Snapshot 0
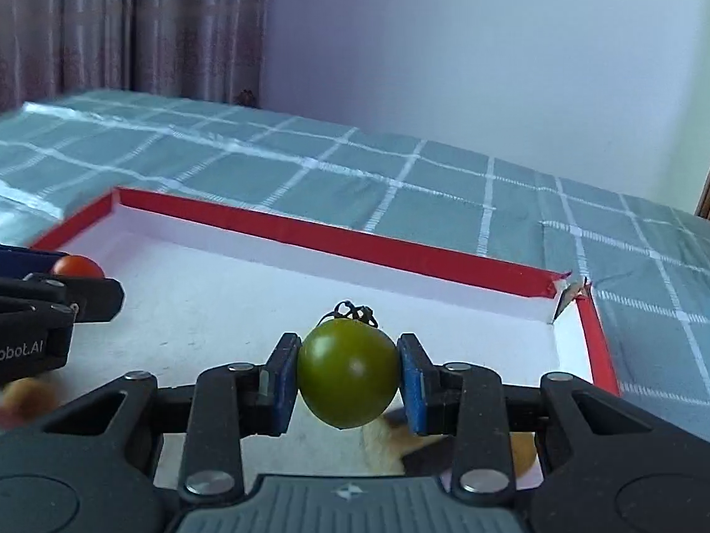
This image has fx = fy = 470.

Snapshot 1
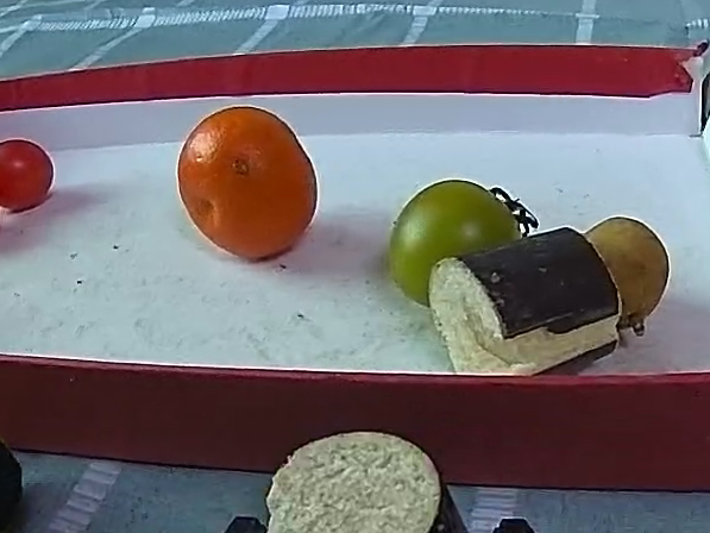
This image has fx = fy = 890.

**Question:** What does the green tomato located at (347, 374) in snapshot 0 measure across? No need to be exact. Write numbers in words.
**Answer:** Thirty millimetres.

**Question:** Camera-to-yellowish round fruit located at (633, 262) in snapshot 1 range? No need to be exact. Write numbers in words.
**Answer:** Two hundred thirteen millimetres.

